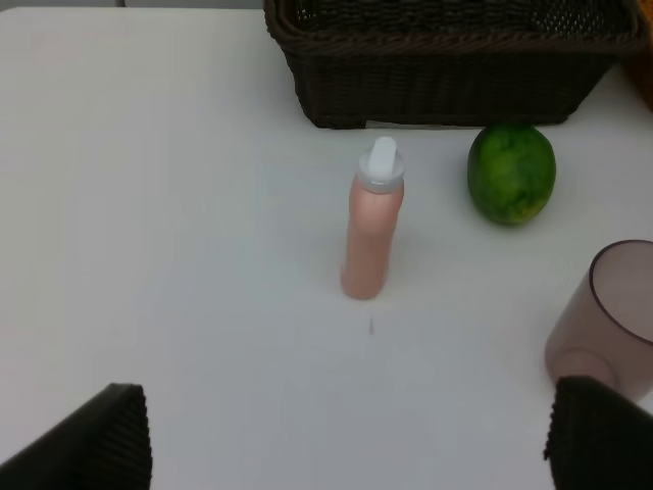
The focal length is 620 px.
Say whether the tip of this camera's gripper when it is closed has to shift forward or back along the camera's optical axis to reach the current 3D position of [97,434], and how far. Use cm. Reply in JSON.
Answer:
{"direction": "back", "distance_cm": 2.4}

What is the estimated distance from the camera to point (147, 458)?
0.398 feet

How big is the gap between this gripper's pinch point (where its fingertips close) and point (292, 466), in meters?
0.26

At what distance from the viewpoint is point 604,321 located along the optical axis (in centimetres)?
32.3

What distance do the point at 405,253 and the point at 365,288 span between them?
5.5 centimetres

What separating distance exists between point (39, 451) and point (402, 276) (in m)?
0.37

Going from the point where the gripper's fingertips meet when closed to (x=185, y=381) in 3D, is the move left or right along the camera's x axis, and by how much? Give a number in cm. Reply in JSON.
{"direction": "left", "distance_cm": 9.6}

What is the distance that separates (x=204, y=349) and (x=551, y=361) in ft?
0.73

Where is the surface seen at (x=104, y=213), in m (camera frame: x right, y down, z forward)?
(-0.169, -0.026, 0.463)

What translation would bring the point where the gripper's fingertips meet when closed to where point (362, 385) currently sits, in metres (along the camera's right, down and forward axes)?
(0.016, 0.057, 0.272)

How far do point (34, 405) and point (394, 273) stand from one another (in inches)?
9.77

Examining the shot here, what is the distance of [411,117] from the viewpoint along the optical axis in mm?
527

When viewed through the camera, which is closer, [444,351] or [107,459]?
[107,459]

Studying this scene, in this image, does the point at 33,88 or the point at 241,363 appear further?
the point at 33,88

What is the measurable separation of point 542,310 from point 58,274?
338 mm

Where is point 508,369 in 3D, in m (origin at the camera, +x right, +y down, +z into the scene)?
(0.116, 0.079, 0.410)

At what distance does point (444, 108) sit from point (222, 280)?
9.25 inches

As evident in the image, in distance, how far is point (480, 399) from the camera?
0.40 metres

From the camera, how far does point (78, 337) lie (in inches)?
15.90

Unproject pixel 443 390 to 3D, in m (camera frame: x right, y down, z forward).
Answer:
(0.071, 0.091, 0.398)

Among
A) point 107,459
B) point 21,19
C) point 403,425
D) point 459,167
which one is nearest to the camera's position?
point 107,459

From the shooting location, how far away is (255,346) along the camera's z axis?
0.41 meters

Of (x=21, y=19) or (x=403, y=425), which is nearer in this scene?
(x=403, y=425)

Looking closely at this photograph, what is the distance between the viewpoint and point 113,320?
41.2 centimetres

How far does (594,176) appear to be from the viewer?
52.0 centimetres

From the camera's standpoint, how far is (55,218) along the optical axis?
45.8cm

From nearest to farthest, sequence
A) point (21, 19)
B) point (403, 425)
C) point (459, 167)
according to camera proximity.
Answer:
point (403, 425)
point (459, 167)
point (21, 19)
